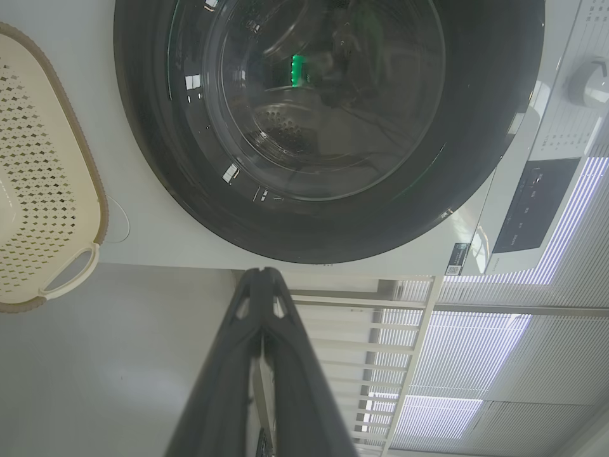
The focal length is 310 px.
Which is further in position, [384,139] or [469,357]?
[469,357]

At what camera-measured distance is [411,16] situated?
1.143ft

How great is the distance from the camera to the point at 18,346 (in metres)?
0.409

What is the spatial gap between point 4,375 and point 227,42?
0.556 metres

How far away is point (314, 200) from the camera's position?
0.437m

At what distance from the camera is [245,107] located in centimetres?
41.7

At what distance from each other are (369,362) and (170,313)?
4.678 feet

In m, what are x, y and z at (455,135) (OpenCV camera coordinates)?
(0.171, -0.106, 0.369)

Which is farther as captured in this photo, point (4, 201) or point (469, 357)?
point (469, 357)

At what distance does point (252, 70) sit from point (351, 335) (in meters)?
1.711

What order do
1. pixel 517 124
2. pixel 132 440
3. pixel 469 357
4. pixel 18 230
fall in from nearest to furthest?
pixel 517 124 → pixel 18 230 → pixel 132 440 → pixel 469 357

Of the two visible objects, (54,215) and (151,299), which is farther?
(151,299)

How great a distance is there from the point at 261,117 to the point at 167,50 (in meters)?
0.144

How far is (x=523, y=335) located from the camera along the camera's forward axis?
1.767 m

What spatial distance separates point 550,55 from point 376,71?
176mm

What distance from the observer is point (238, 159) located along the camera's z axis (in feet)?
1.414

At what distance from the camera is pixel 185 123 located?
1.213 feet

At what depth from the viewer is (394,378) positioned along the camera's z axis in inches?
78.21

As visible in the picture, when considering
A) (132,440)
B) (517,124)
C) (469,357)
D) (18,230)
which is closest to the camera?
(517,124)

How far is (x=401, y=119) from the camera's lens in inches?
15.76

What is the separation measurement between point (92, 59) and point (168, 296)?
27.38 inches

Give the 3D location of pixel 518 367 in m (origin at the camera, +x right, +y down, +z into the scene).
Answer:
(1.228, 0.803, 1.899)

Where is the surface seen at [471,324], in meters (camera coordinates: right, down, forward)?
(0.896, 0.517, 1.774)
